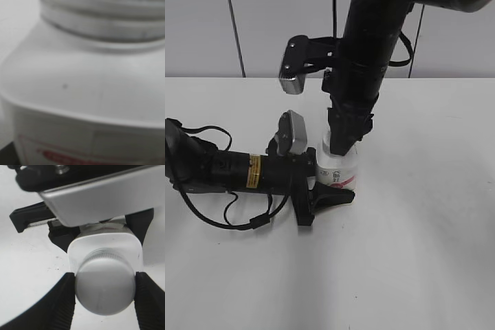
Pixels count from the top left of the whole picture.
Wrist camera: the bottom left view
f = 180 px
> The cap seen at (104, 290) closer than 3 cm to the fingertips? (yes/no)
Yes.
